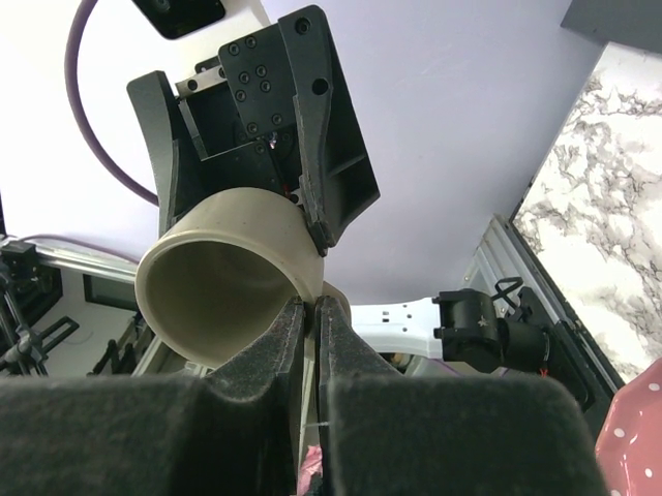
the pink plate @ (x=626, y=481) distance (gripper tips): 12 cm
